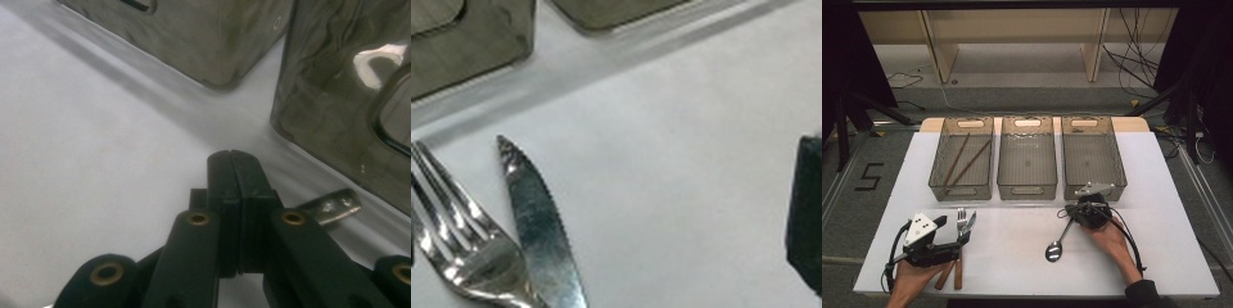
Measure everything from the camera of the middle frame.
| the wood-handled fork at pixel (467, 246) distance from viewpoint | 16.7 cm. |
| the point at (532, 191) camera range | 18.4 cm. |
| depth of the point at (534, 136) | 20.4 cm. |
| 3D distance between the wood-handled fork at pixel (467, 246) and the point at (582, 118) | 7.1 cm. |
